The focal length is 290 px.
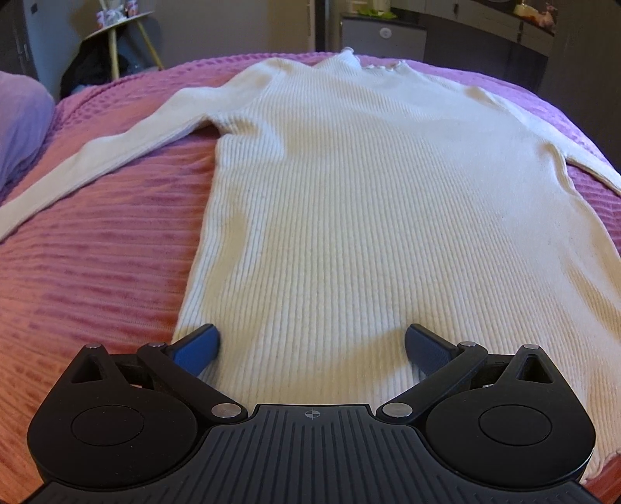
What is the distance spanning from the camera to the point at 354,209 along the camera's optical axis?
19.9 centimetres

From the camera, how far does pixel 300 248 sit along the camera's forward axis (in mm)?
179

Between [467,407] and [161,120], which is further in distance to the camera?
[161,120]

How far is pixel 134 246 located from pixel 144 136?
0.536 ft

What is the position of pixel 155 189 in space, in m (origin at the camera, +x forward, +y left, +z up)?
(0.218, 0.134, 0.058)

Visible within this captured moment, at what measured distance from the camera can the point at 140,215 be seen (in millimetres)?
200

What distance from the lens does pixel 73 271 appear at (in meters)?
0.167

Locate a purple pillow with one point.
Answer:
(18, 128)

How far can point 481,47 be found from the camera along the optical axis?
3.700ft

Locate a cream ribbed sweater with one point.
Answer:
(369, 212)

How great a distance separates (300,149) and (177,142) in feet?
0.439

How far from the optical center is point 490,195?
213 millimetres

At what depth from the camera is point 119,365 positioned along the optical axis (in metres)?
0.079

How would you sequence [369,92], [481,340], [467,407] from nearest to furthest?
[467,407], [481,340], [369,92]

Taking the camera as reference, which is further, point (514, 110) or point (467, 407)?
point (514, 110)

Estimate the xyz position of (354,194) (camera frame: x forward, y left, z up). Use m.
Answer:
(0.208, -0.032, 0.046)

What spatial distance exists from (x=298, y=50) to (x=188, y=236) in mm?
1705

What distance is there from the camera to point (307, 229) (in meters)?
0.188

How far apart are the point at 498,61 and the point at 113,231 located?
6.549ft
